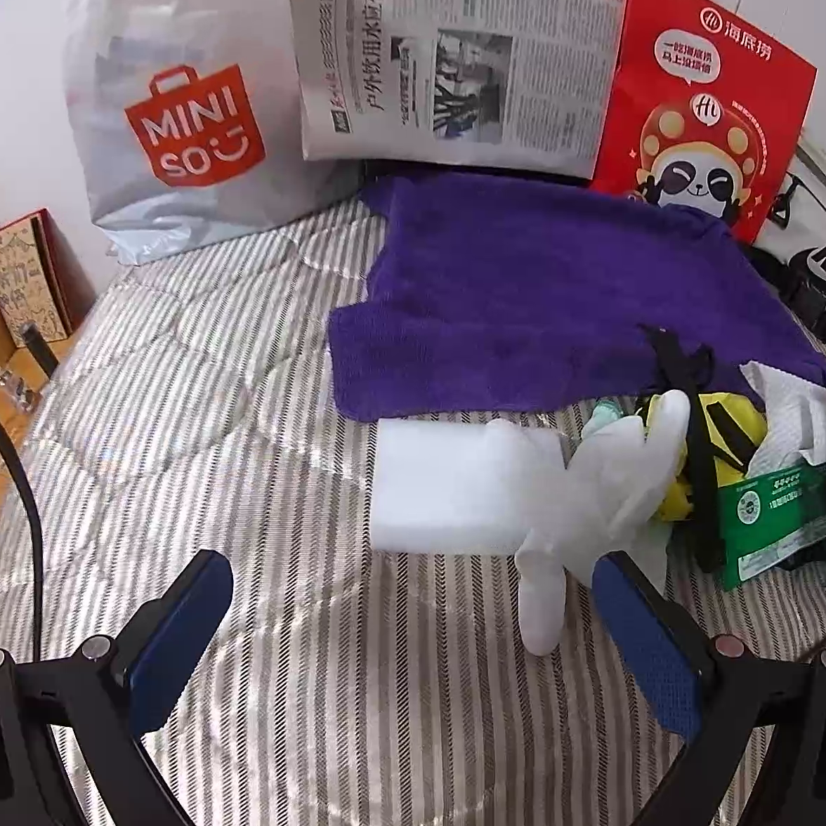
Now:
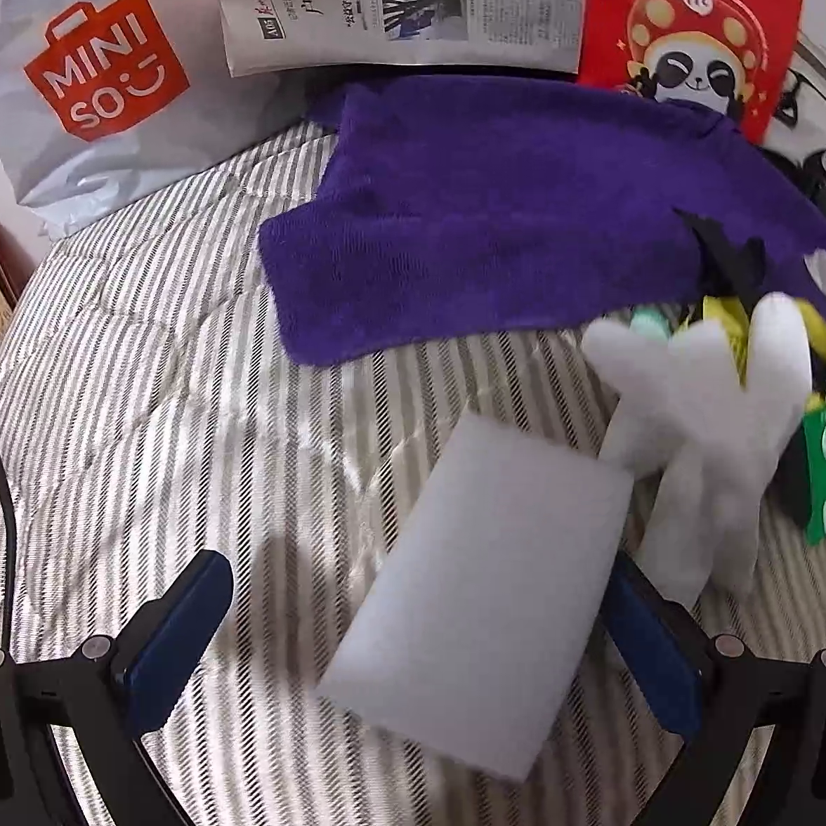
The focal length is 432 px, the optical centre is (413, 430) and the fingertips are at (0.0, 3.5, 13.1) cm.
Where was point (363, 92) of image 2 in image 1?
[408, 185]
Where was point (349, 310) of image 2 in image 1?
[387, 383]
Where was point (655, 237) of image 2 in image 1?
[619, 346]
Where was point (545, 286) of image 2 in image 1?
[530, 380]
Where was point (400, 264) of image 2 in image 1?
[426, 352]
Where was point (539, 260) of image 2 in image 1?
[528, 361]
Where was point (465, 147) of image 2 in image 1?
[487, 248]
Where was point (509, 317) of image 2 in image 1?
[501, 401]
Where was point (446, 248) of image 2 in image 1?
[461, 344]
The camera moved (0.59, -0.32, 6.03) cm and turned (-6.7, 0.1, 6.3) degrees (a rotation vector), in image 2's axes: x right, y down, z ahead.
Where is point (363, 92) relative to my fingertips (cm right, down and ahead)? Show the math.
Same point in image 1: (408, 185)
Lens distortion: too large to triangulate
Depth by eye: about 21.5 cm
Right of the camera: about -3.3 cm
Down from the camera: about -21.9 cm
Offset = (right, down, depth) - fingertips = (-3.3, -21.9, 21.5) - (0.0, 3.5, 13.1) = (-3.3, -25.4, 8.4) cm
Would closing now pinch that exact spot? no
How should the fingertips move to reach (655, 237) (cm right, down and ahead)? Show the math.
Same point in image 1: (619, 346)
Lens distortion: too large to triangulate
Depth by eye: about 14.1 cm
Right of the camera: about 9.7 cm
Down from the camera: about -7.7 cm
Offset = (right, down, depth) - fingertips = (9.7, -7.7, 14.1) - (0.0, 3.5, 13.1) = (9.7, -11.2, 1.0) cm
Would closing now pinch that exact spot? no
